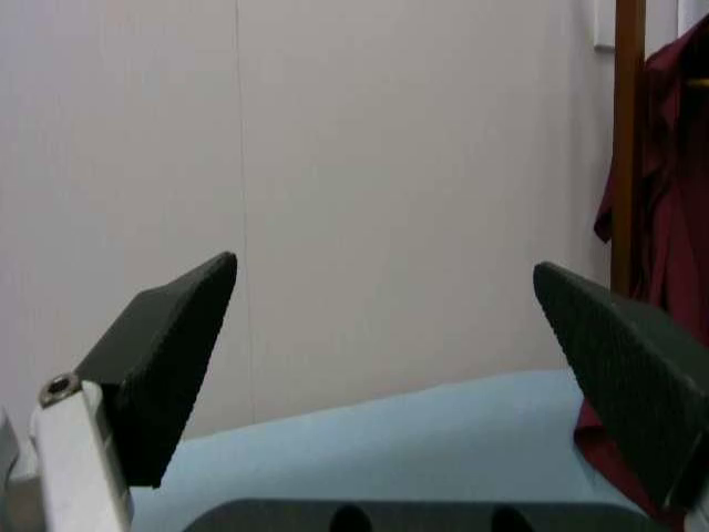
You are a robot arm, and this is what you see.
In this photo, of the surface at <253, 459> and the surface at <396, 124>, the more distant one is the surface at <396, 124>.
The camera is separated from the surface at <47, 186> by 0.494 meters.
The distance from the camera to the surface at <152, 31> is 0.522 meters.
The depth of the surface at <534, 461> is 0.627 meters.
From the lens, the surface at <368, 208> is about 0.651 meters away.
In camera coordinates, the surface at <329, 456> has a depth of 0.557 meters.
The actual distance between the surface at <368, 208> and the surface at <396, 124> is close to 0.127 meters.
